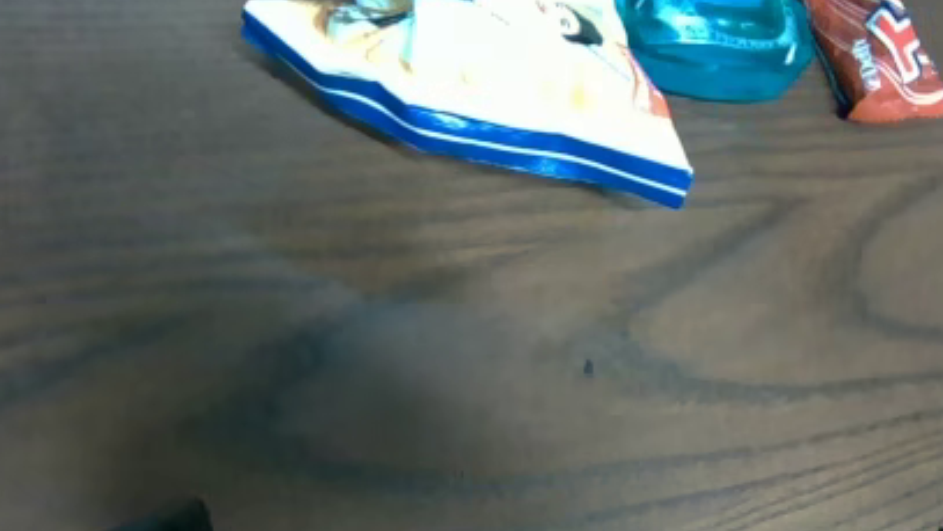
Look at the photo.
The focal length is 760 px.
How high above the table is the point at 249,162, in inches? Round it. It's 0 inches up.
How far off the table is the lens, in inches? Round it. The camera is at 9 inches.
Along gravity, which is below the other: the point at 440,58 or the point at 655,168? It's the point at 655,168.
